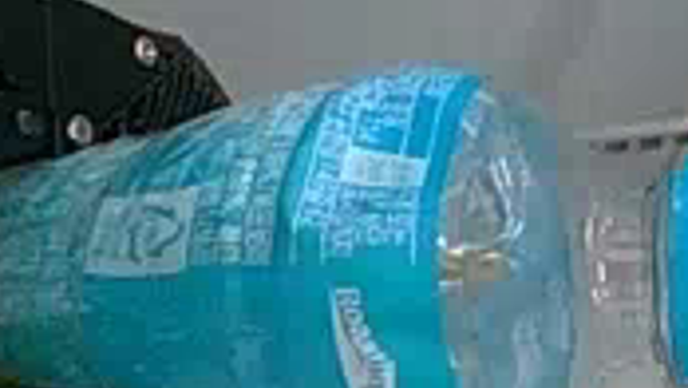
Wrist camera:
Could you check which is nearer to the camera, the bottle at 365,283 or the surface at 251,89?
A) the surface at 251,89
B) the bottle at 365,283

B

Could you check which is nearer to the camera, the surface at 49,57 or the surface at 215,69?
A) the surface at 215,69
B) the surface at 49,57

B

Could you check which is nearer to the camera, the surface at 25,33 or the surface at 555,49?
A) the surface at 555,49
B) the surface at 25,33

B

Could you check which is nearer to the camera, the surface at 638,283 or the surface at 622,1?
A) the surface at 638,283
B) the surface at 622,1

A

In the actual world, the surface at 251,89 is how far from the bottle at 365,283?
A) 0.252 m
B) 0.489 m
C) 0.067 m
D) 0.130 m

A

Compute the norm of the vector from the surface at 215,69 to the surface at 25,33.
A) 0.315 m
B) 0.194 m
C) 0.509 m

B

What is the direct line distance between the surface at 638,283 and the surface at 622,1?
A) 0.202 m
B) 0.328 m

A

